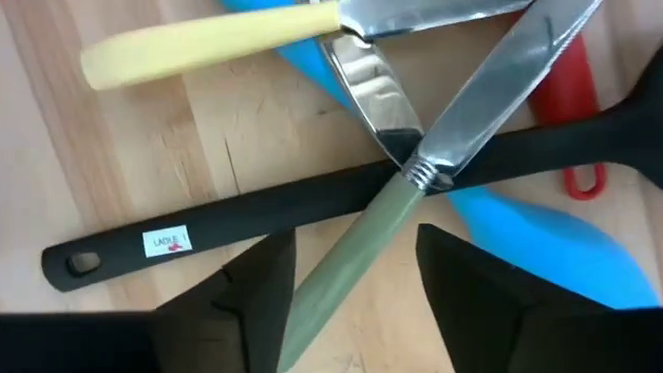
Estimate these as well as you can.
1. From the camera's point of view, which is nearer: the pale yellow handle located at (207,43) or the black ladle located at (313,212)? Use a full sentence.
Out of the pale yellow handle located at (207,43) and the black ladle located at (313,212), closest to the camera is the pale yellow handle.
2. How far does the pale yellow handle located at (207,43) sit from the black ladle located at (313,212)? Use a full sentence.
The distance separating the black ladle located at (313,212) and the pale yellow handle located at (207,43) is roughly 7.7cm.
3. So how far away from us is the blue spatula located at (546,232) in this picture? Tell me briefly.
The blue spatula located at (546,232) sits 14.2cm from the camera.
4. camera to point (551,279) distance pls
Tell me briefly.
The camera is separated from point (551,279) by 14.3cm.
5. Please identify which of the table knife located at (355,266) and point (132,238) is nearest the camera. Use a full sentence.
The nearer to the camera, of the table knife located at (355,266) and point (132,238), is the table knife located at (355,266).
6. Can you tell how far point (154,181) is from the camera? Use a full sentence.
From where the picture was taken, point (154,181) is about 16.3cm away.
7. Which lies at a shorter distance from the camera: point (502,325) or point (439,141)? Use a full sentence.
When point (502,325) and point (439,141) are compared by distance to the camera, the closer is point (502,325).
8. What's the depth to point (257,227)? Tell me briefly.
Point (257,227) is at a depth of 15.4cm.
